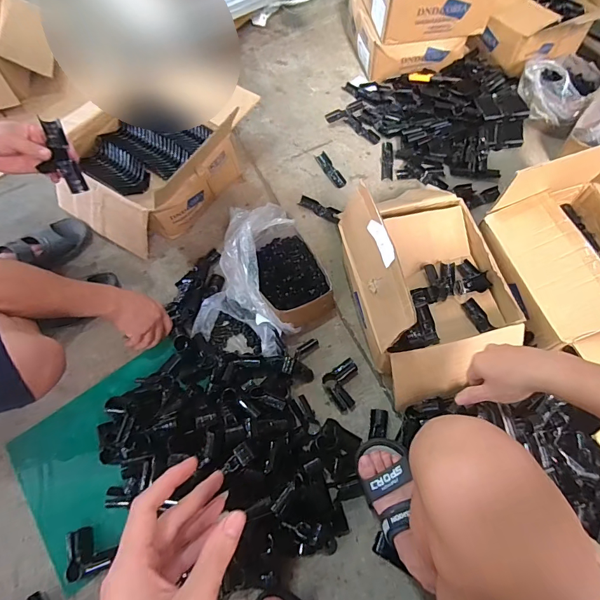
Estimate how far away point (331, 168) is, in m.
1.059
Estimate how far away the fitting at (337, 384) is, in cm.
80.8
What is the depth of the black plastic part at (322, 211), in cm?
101.2
